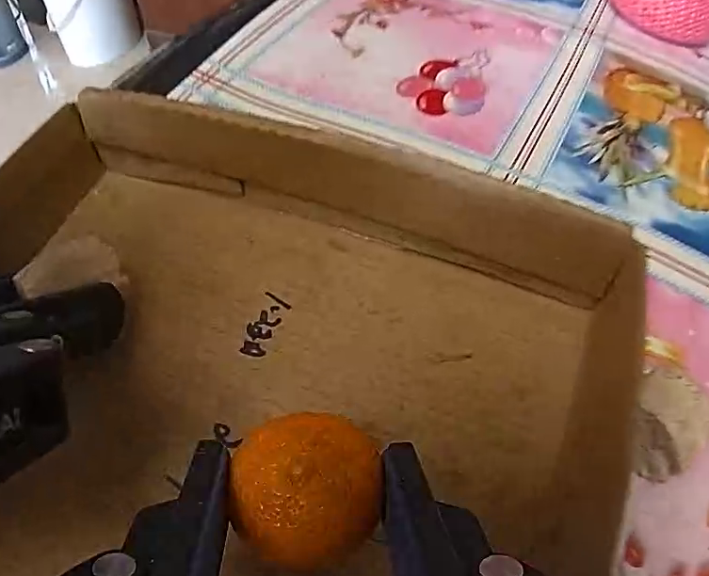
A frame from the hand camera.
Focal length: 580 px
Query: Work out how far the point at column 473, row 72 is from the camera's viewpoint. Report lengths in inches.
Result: 10.1in or so.
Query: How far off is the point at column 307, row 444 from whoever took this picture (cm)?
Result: 10.8cm from the camera.
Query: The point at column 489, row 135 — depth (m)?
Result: 0.229m.
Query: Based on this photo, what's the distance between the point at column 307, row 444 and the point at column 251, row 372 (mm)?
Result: Roughly 59mm in a straight line.
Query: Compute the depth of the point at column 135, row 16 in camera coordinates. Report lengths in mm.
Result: It's about 1598mm away.
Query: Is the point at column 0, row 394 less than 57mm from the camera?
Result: No.
